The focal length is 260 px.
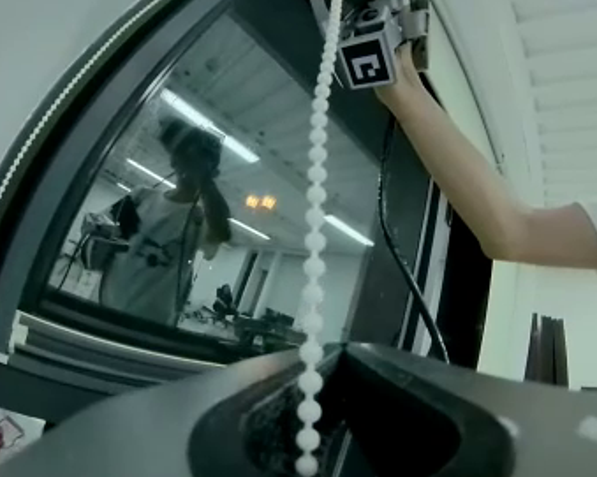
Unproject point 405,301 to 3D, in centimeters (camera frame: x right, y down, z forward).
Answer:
(29.2, 18.1, 68.7)

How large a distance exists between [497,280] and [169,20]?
5.911 ft

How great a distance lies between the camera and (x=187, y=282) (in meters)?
0.349

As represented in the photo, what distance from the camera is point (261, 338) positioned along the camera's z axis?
0.425 metres

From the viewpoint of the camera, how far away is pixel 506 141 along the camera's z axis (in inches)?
48.98

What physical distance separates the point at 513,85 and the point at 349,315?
138.8 cm

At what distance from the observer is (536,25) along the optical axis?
0.756 meters

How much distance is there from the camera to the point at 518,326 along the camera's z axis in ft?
6.751

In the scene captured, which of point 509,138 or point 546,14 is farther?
point 509,138

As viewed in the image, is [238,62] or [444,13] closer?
[238,62]

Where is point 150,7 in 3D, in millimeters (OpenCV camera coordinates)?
(-186, -262, 234)

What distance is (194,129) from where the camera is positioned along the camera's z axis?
1.132 feet

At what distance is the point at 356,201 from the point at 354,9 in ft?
1.295

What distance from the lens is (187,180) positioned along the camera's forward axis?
0.345 m

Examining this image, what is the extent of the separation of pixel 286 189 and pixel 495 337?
1.692 m

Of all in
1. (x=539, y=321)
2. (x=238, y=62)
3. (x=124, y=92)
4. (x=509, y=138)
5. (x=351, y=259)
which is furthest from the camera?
(x=539, y=321)

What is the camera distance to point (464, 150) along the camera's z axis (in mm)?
269

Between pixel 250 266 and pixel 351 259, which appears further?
pixel 351 259

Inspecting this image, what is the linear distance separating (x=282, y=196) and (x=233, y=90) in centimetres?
18.6

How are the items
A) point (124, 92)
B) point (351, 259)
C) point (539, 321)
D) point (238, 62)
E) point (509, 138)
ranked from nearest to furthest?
point (124, 92), point (238, 62), point (351, 259), point (509, 138), point (539, 321)

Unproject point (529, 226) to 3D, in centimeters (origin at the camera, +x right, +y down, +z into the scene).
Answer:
(29.4, -1.1, 26.3)

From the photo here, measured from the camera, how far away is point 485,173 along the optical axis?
269 mm

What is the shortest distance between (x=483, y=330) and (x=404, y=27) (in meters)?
1.394
